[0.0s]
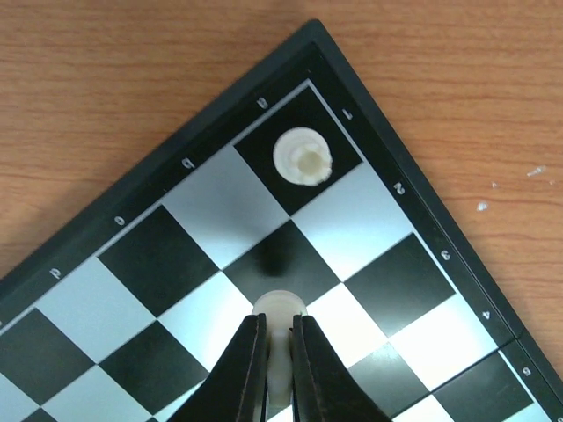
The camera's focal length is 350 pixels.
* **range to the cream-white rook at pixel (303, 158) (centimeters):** 8.9
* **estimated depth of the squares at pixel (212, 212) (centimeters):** 11.9
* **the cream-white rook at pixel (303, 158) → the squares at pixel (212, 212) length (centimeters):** 4.4
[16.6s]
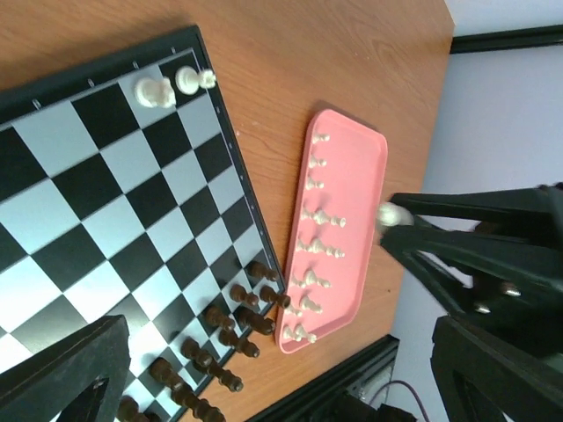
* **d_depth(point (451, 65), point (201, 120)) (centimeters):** 55.1
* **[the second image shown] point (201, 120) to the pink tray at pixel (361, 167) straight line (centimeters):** 31.2
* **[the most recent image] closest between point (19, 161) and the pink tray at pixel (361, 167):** point (19, 161)
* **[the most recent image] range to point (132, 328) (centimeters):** 24.9
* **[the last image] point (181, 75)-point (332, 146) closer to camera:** point (181, 75)
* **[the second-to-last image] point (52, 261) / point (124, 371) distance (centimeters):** 5.0
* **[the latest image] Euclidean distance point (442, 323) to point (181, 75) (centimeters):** 22.2
